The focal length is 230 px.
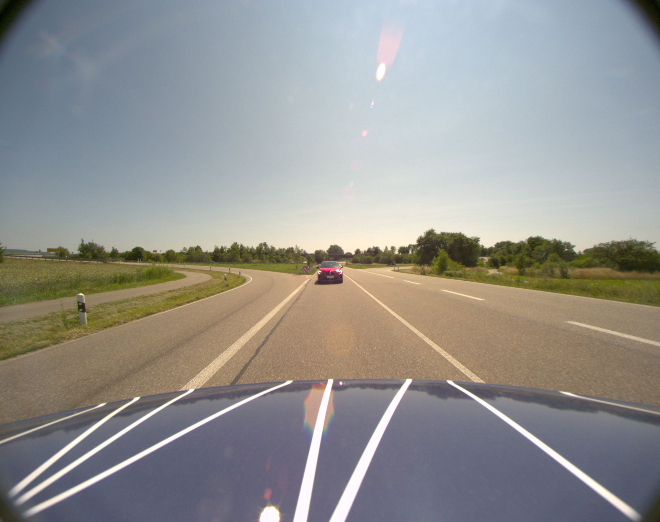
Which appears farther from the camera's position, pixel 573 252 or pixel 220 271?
pixel 573 252

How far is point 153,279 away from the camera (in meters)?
20.3

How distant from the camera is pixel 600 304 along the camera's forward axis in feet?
25.4

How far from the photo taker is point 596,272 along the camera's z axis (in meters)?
34.1

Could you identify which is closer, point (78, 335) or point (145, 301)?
point (78, 335)

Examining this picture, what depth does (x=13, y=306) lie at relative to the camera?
9307 millimetres

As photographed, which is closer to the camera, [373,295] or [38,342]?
[38,342]

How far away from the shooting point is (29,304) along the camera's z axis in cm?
985

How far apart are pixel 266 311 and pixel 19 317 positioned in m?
8.28

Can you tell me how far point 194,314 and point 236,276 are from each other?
2330 cm

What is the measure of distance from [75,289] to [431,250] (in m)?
49.5

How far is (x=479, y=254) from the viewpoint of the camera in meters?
46.0

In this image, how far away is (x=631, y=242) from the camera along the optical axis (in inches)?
1585

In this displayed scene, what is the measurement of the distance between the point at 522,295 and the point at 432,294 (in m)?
3.60

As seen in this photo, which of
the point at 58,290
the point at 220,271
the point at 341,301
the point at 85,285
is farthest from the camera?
the point at 220,271

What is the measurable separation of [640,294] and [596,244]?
159ft

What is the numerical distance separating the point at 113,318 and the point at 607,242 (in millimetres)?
68471

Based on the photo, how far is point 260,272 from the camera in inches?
1471

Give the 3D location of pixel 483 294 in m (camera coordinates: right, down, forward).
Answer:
(6.82, 1.38, 10.39)

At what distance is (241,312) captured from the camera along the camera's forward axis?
822 cm

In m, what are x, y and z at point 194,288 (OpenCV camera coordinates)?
(-9.77, 1.76, 16.57)

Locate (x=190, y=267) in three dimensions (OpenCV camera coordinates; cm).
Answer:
(-3065, 80, 5036)

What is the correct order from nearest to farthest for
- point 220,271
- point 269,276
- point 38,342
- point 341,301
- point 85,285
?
point 38,342 < point 341,301 < point 85,285 < point 269,276 < point 220,271
